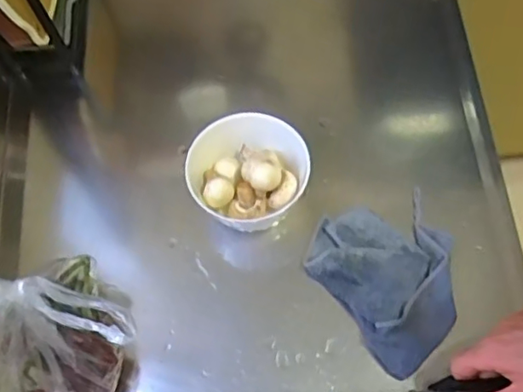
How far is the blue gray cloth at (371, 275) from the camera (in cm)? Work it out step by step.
Edge pixels: (327, 218), (432, 353)
Actual size: about 17.8 cm
Apparent size = sqrt((432 - 327)^2 + (353 - 218)^2) = 171 px
Focal length: about 580 px
Depth = focal length * actual size / apparent size = 580 * 17.8 / 171 = 60.4 cm
